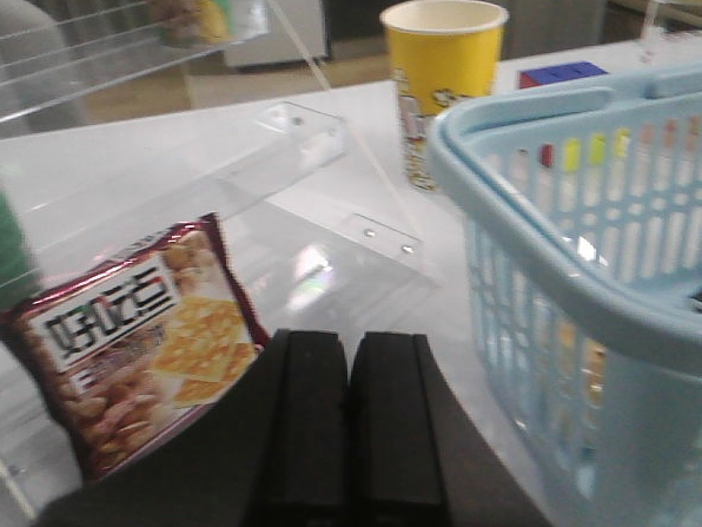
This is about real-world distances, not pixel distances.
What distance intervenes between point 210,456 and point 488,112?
32.3 centimetres

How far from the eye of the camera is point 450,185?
11.82 inches

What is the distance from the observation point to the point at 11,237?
33.9cm

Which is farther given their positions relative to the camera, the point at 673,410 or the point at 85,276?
the point at 85,276

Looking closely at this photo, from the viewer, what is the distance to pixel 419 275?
529 mm

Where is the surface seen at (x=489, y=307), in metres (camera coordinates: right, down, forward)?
(0.086, 0.027, 0.360)

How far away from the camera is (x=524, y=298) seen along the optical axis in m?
0.32

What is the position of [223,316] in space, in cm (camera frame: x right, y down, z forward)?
(-8.6, 3.6, 39.3)

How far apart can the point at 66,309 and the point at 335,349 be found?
26.5cm

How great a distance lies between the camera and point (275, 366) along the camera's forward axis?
0.323 ft

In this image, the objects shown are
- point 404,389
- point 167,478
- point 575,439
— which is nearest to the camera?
point 167,478

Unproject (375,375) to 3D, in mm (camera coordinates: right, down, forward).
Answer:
(4, 19, 98)

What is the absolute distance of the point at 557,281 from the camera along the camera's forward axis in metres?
0.22

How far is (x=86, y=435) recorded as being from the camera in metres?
0.35

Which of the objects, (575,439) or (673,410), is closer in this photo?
(673,410)

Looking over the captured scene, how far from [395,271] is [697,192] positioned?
24.8 cm

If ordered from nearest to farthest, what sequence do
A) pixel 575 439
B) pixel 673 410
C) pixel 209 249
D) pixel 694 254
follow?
1. pixel 673 410
2. pixel 575 439
3. pixel 209 249
4. pixel 694 254

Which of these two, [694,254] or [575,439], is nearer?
[575,439]

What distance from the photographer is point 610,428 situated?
0.862 feet

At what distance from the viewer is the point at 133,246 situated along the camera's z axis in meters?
0.37

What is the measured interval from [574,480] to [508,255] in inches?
5.71

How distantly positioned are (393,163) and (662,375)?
0.53 m

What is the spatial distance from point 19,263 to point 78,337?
6.2 cm
